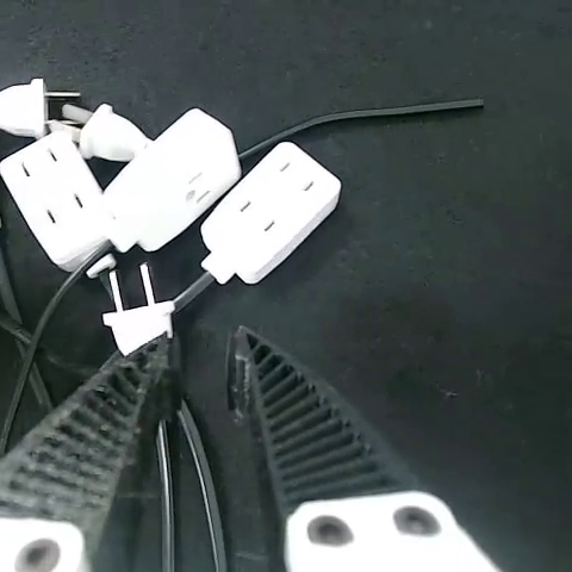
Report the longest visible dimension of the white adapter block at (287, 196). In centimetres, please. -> Around 5.6 centimetres
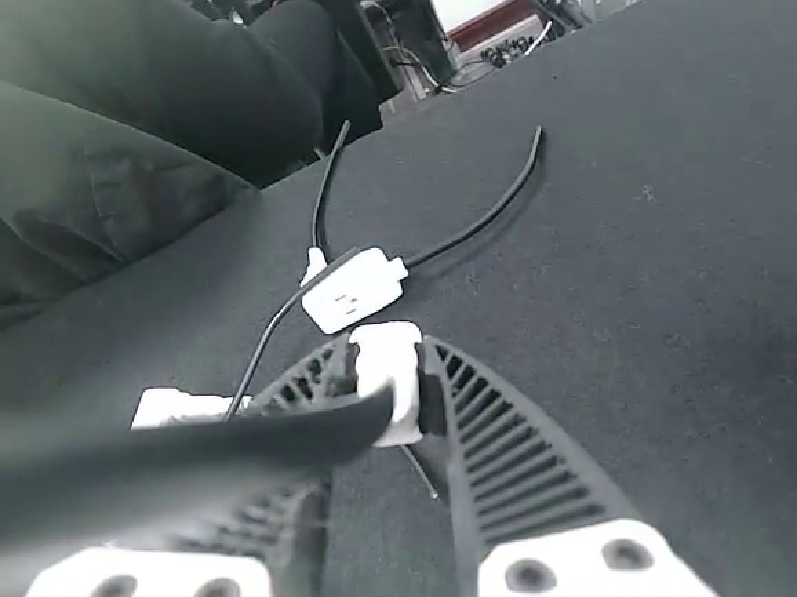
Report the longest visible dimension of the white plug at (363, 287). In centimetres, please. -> Around 5.6 centimetres
